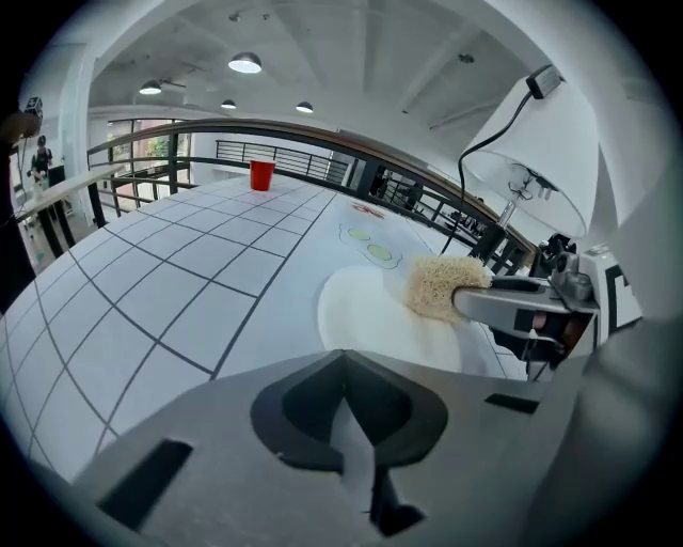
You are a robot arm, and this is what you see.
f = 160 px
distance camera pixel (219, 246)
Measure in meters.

0.164 meters.

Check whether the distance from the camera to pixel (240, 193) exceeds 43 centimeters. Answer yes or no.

No.

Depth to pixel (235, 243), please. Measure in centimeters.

17.7 centimeters.

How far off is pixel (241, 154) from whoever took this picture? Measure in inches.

215.1 inches.

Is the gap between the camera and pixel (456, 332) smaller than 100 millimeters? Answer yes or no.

No.

